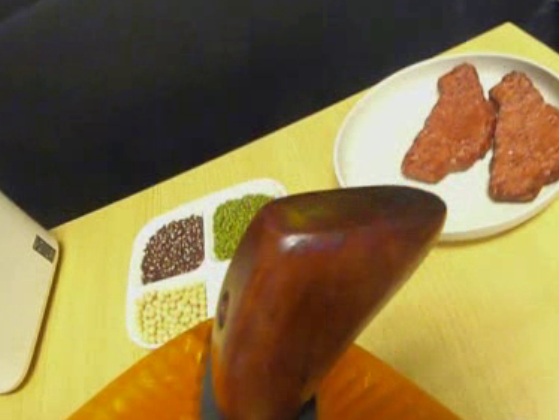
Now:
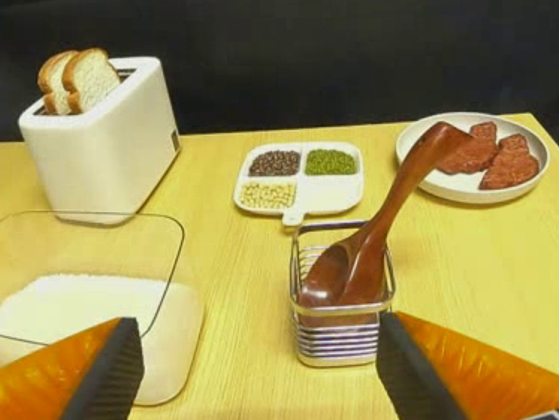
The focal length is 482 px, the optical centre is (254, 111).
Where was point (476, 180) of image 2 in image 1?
[479, 182]
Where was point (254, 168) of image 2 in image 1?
[148, 264]
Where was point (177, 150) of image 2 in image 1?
[53, 259]
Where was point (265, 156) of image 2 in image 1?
[158, 237]
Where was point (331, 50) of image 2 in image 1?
[198, 38]
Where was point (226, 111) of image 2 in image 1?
[110, 164]
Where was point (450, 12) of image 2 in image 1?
out of view
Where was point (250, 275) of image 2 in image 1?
out of view
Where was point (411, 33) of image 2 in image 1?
out of view
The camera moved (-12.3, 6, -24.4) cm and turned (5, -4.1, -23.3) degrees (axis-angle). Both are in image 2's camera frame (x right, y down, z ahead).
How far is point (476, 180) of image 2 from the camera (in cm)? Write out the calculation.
Same point in image 1: (479, 182)
Lens distortion: too large to triangulate
Estimated depth ≈ 54.3 cm
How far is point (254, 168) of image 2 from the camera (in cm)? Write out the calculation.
Same point in image 1: (148, 264)
Lens distortion: too large to triangulate
Estimated depth ≈ 64.2 cm
